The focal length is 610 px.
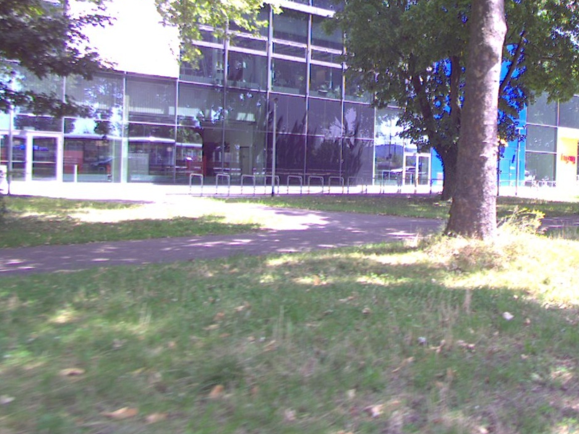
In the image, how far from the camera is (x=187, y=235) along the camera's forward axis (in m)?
13.8

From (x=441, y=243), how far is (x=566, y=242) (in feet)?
8.71

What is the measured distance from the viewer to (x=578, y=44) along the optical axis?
100ft

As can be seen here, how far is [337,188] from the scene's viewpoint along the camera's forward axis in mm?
33827

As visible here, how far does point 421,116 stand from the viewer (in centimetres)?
2878

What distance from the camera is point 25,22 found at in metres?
15.3

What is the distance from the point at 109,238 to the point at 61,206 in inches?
297

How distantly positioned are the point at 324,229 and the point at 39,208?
8988 mm

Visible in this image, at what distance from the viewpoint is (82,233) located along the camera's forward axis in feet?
46.4

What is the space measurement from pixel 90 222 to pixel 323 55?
2928 cm

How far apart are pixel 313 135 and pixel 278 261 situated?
95.6 ft

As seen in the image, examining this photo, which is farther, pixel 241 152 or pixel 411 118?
pixel 241 152

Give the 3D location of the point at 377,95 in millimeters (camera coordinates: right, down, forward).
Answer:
(4425, -5889, 30316)

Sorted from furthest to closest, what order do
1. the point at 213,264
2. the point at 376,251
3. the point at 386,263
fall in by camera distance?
the point at 376,251, the point at 213,264, the point at 386,263

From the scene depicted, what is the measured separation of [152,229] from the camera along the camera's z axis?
14.5 metres

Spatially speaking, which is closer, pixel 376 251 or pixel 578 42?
pixel 376 251

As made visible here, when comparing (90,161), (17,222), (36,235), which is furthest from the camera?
(90,161)

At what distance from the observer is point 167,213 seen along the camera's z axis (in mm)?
18296

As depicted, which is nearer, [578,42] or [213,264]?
[213,264]

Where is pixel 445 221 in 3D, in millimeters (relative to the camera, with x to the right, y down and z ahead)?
(2309, 61, 8861)

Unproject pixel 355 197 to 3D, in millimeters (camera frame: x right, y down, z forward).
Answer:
(3042, -848, 27846)

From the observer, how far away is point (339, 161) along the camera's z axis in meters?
37.9

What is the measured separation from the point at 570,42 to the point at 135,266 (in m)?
29.1
